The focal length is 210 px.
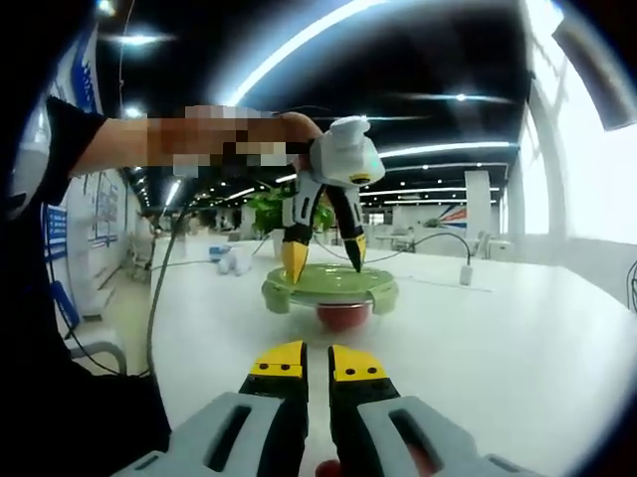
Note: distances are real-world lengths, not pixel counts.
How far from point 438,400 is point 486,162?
18.115 feet

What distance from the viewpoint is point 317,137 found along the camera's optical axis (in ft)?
0.81

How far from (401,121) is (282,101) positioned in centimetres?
204.1

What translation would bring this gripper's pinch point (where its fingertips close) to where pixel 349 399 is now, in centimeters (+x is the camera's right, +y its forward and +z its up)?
(-0.4, -6.7, 0.0)

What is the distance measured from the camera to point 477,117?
242.6 cm

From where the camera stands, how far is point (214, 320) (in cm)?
26.9

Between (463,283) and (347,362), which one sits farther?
(463,283)

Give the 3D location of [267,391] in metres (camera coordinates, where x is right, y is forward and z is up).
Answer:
(-0.022, 0.060, -0.052)

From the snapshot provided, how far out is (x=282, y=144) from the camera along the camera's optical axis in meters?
0.25

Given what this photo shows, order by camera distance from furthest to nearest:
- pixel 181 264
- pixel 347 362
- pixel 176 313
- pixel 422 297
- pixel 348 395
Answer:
1. pixel 181 264
2. pixel 422 297
3. pixel 176 313
4. pixel 347 362
5. pixel 348 395

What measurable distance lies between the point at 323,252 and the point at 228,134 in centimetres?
89.6

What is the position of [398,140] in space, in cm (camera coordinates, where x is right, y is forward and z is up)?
(137.7, 366.7, 210.7)

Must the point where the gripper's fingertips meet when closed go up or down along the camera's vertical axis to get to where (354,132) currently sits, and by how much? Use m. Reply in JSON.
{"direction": "up", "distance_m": 0.175}

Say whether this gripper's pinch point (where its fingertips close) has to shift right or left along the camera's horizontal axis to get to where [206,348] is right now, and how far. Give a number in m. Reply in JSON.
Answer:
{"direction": "left", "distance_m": 0.155}

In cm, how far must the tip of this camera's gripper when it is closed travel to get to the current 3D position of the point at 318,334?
14.5

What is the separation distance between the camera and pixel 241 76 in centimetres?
185.7

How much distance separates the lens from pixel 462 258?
2.953 ft

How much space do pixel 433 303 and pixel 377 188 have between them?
215.45 inches

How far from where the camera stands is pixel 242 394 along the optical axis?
5.5 centimetres

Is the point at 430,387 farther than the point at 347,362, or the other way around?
the point at 430,387

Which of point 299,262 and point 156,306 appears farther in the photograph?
point 156,306

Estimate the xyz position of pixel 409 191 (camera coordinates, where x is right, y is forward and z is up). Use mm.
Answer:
(2122, 5179, 1455)

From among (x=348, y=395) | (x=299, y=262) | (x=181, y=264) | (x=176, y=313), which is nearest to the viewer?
(x=348, y=395)

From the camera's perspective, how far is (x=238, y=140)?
22.3 cm

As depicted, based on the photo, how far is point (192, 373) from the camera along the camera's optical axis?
0.473ft

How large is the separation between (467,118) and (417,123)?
948mm

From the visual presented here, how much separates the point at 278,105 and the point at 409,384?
361.0cm
